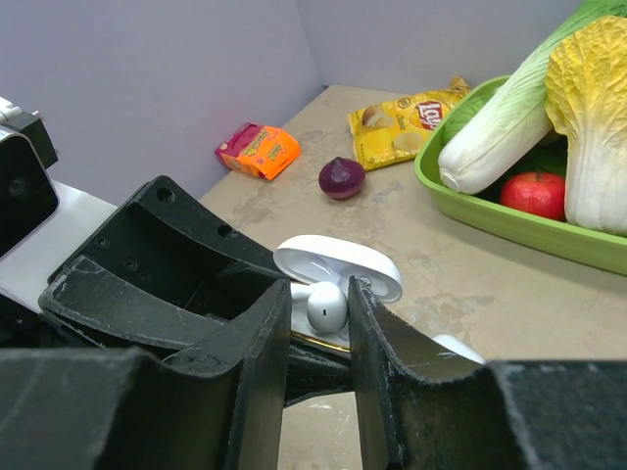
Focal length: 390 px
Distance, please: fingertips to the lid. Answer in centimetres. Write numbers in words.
One centimetre
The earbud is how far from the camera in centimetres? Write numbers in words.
Fourteen centimetres
